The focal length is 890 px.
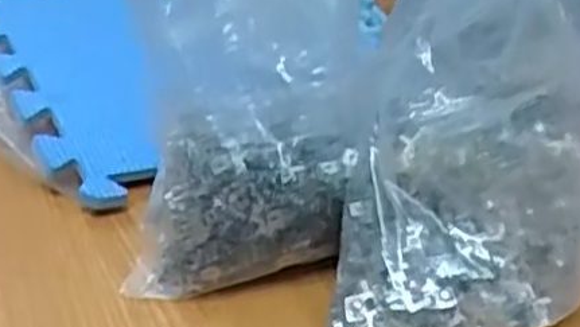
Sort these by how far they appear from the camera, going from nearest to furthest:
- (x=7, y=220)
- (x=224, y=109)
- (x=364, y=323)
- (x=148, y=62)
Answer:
(x=364, y=323), (x=224, y=109), (x=7, y=220), (x=148, y=62)

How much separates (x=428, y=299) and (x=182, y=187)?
0.440 ft

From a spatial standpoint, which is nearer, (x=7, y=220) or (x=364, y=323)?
(x=364, y=323)

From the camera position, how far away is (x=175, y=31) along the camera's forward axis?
466 millimetres

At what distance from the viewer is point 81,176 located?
523mm

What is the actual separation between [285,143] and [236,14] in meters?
0.07

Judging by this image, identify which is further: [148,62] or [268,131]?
[148,62]

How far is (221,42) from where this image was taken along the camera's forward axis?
17.62 inches

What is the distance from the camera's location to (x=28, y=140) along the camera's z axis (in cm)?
55.3

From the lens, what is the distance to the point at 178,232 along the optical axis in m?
0.44

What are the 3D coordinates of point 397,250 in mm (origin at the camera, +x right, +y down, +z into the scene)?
(48, 39, 398)

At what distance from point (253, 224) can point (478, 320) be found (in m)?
0.12

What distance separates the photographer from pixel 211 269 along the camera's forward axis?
44.0 centimetres

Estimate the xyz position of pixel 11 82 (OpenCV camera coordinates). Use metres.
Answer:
(-0.196, -0.057, 0.613)

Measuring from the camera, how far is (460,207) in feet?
1.33

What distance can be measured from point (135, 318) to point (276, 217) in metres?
0.09

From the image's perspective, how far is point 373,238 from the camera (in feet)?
1.30

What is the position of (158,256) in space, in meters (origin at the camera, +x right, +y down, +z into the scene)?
(-0.068, 0.047, 0.454)

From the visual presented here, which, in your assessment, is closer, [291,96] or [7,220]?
[291,96]

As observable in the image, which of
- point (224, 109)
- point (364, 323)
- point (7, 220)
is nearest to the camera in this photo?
point (364, 323)

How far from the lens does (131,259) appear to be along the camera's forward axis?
46.3 centimetres

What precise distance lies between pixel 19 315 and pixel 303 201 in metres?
0.15

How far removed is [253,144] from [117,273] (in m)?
0.10
